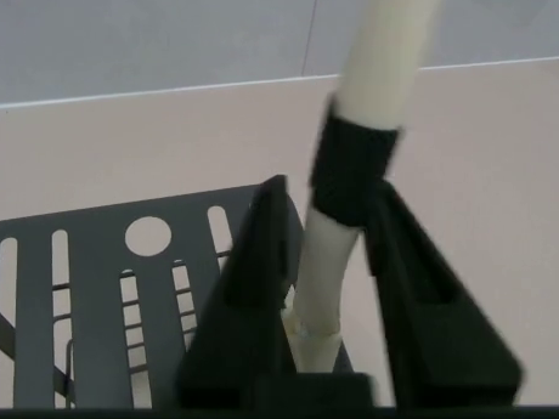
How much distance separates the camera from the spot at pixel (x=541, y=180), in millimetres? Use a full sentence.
From the viewpoint of this photo, the spot at pixel (x=541, y=180) is 498 millimetres away.
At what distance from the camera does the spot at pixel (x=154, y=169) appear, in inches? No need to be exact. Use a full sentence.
In this image, the depth of the spot at pixel (x=154, y=169) is roughly 17 inches.
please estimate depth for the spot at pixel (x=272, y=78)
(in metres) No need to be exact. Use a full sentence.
The z-distance from the camera to the spot at pixel (x=272, y=78) is 0.56 metres.
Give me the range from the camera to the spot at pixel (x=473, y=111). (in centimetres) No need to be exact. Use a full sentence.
The estimated depth of the spot at pixel (x=473, y=111) from the camera is 59 centimetres.
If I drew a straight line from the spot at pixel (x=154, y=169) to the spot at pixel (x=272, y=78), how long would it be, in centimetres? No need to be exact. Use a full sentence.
The direct distance between the spot at pixel (x=154, y=169) and the spot at pixel (x=272, y=78) works out to 24 centimetres.
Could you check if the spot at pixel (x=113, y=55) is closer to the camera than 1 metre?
yes
